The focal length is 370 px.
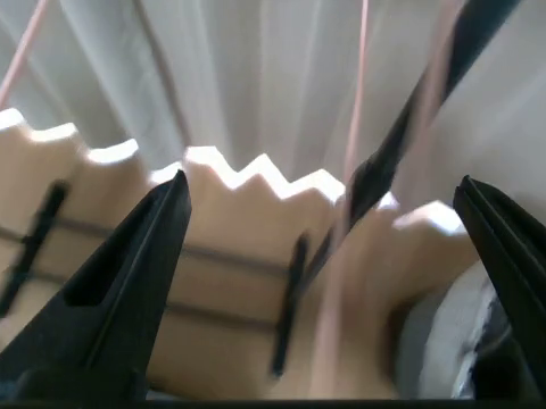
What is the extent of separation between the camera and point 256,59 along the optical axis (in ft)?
2.374

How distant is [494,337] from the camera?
59.1 cm

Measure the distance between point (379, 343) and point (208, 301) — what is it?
495 mm

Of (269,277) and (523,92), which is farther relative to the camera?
(269,277)

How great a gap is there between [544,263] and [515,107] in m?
0.675

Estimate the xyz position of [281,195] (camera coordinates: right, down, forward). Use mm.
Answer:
(32, -27, 1176)

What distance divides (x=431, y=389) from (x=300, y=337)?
0.421 meters

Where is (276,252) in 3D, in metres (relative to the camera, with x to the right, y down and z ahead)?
(0.016, 0.145, 1.108)

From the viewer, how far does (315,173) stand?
3.566 ft

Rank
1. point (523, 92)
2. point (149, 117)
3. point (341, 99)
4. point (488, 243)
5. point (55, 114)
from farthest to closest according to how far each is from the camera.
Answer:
point (55, 114), point (149, 117), point (341, 99), point (523, 92), point (488, 243)

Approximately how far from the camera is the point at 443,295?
2.484 feet

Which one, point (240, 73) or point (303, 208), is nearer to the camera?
point (240, 73)

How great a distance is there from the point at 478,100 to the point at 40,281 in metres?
1.173

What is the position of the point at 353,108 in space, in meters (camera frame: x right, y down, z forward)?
(0.175, -0.207, 0.781)

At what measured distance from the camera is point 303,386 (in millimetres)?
968

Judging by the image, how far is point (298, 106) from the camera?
803mm

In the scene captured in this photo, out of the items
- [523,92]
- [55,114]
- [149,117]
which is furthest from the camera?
[55,114]

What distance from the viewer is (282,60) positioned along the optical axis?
0.698 metres

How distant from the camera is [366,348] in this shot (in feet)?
3.323

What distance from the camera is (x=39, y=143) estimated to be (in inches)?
47.43

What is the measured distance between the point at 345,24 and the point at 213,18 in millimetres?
228

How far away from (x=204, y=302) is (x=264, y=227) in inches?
10.99

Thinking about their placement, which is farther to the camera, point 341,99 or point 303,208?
point 303,208
